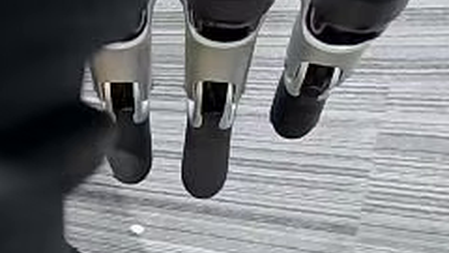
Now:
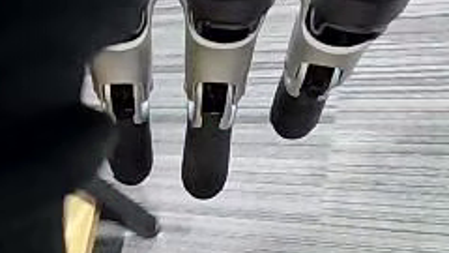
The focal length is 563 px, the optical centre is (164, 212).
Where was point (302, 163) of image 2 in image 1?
out of view
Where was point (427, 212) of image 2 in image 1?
out of view
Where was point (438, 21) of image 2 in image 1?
out of view
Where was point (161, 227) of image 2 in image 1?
out of view
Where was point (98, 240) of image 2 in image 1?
out of view
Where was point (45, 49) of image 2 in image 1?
on the gripper
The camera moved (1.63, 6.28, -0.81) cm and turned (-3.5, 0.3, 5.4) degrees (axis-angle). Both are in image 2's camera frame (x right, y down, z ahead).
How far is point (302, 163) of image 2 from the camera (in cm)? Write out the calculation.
In image 1: out of view, so can't triangulate
Estimated depth ≈ 59.5 cm
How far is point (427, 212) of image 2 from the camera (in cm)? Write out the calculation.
In image 1: out of view, so can't triangulate
Estimated depth ≈ 53.2 cm
